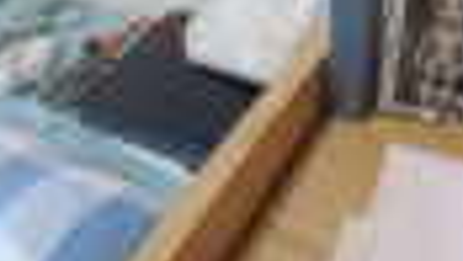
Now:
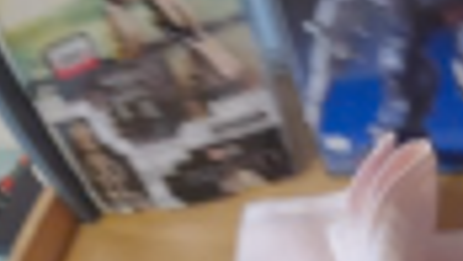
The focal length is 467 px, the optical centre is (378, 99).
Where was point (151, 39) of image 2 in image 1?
out of view
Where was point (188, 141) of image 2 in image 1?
out of view
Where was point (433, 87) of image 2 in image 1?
out of view
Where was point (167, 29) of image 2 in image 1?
out of view
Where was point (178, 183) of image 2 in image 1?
out of view
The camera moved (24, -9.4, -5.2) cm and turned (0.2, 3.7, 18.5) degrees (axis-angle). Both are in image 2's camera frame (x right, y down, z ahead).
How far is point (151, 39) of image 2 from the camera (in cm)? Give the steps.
Match in image 1: out of view, so can't triangulate
Depth ≈ 28.4 cm
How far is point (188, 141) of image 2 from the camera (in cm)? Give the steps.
Match in image 1: out of view, so can't triangulate
Depth ≈ 33.4 cm
